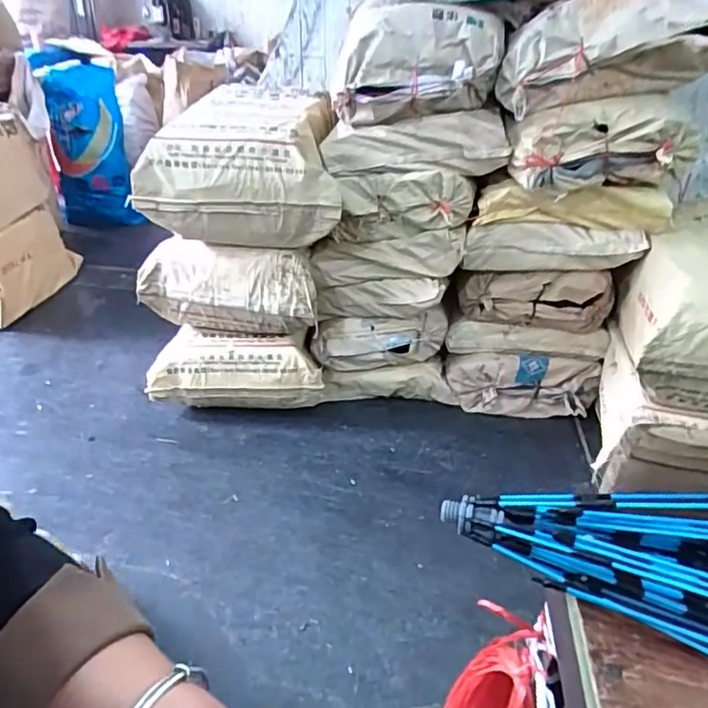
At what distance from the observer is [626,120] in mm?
1429

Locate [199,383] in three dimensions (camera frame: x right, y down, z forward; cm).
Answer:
(-47.7, 9.3, 179.5)

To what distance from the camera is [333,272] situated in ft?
5.878

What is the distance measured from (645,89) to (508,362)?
0.791 metres

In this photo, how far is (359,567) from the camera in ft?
4.405

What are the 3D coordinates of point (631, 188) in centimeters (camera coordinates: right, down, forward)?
(70.5, -42.1, 154.1)

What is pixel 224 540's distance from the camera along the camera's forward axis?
143.7cm

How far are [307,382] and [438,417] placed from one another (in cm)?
44.3

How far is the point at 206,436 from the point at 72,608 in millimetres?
1577

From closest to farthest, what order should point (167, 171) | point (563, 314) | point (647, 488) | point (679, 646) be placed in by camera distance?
point (679, 646) < point (647, 488) < point (167, 171) < point (563, 314)

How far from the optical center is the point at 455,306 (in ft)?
6.079

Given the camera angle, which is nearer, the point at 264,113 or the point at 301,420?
the point at 264,113

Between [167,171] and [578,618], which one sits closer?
[578,618]

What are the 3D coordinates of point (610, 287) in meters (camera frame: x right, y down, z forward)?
(0.725, -0.188, 1.701)

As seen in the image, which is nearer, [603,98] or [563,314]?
[603,98]

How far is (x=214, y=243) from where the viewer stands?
1.678 metres

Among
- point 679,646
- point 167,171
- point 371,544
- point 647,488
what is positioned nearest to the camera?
point 679,646

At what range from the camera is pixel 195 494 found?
5.021ft

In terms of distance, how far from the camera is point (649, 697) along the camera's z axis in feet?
0.965

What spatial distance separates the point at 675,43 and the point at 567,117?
247 mm

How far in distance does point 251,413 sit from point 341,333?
0.388 metres

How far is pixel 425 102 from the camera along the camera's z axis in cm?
147.2

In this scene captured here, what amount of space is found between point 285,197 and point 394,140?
0.321 meters
